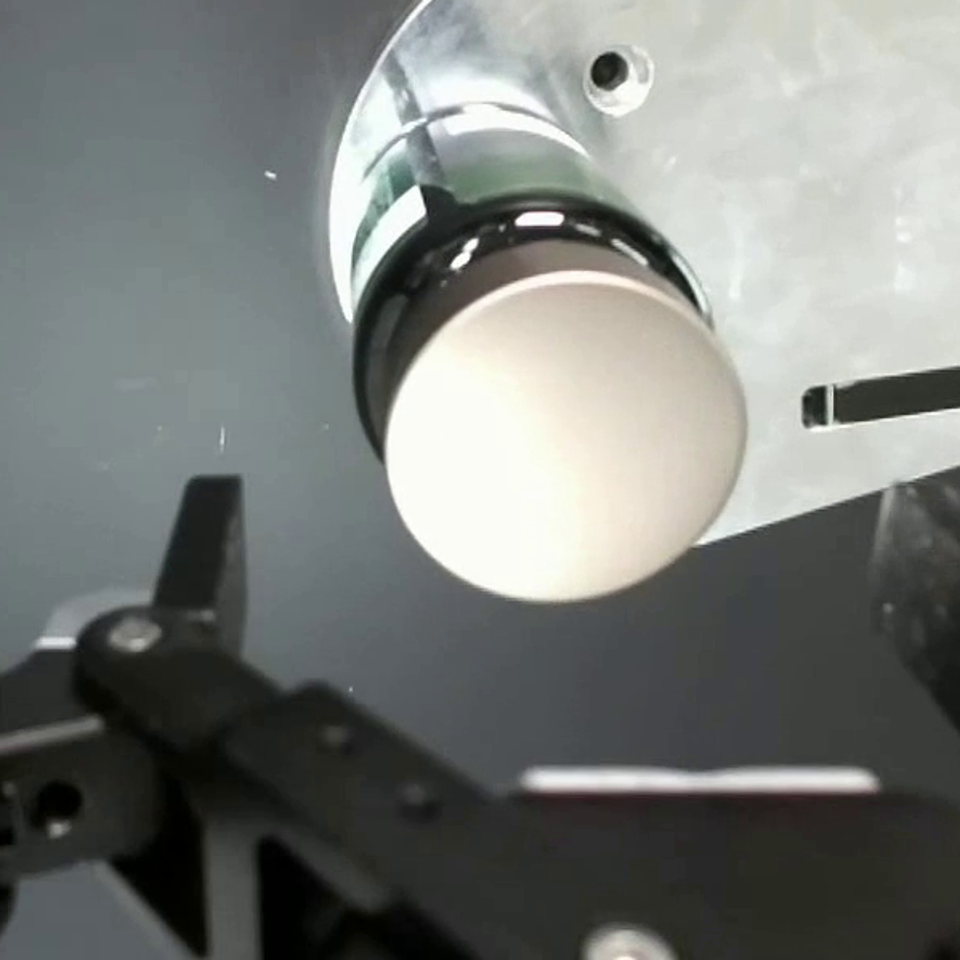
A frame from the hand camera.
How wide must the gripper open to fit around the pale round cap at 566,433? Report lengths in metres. around 0.053 m
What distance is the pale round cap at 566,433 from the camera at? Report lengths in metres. around 0.174 m
